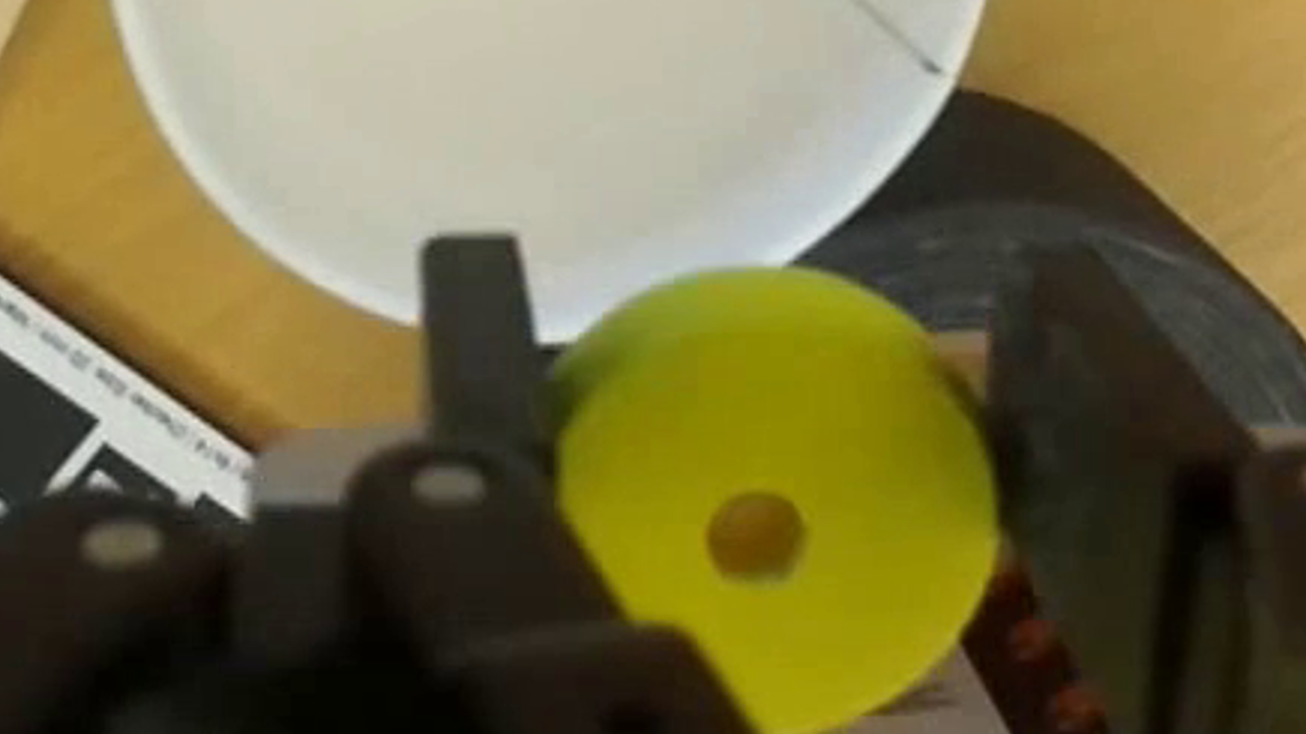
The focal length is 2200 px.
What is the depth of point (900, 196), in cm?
29.5
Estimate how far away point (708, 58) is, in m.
0.253
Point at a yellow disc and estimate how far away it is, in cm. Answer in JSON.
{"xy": [783, 507], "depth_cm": 15.8}
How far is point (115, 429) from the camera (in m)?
0.338
